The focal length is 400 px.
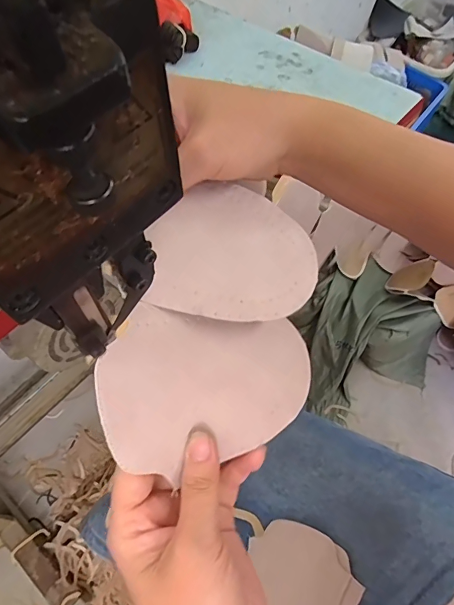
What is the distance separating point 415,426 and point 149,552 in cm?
101.4

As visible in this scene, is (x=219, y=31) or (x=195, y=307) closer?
(x=195, y=307)

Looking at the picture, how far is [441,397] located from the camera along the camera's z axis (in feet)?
3.472

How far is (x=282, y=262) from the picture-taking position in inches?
9.04

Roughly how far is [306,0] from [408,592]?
1.430 m

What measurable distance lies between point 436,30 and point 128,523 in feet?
6.725

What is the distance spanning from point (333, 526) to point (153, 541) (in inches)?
11.79

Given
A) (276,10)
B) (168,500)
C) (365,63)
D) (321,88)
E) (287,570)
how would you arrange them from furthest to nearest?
(276,10)
(365,63)
(321,88)
(287,570)
(168,500)

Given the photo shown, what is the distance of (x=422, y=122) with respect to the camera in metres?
1.462

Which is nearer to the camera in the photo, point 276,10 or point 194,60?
point 194,60

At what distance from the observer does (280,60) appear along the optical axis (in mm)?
573

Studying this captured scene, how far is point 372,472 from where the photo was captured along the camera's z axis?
44.2cm

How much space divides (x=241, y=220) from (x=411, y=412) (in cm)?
100.2

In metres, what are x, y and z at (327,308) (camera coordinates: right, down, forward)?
(0.257, 0.016, 1.027)

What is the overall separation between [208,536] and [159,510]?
33 millimetres

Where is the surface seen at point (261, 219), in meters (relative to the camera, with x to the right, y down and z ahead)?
(0.020, -0.049, 0.235)

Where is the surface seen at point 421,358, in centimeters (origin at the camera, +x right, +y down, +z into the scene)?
(53.3, 15.4, 110.3)

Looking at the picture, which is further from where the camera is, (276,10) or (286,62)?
(276,10)

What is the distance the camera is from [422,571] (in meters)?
0.376

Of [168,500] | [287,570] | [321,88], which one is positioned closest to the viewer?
[168,500]

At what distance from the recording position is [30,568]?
2.819 ft

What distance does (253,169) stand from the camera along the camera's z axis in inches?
8.71

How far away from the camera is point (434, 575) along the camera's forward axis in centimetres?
37.0
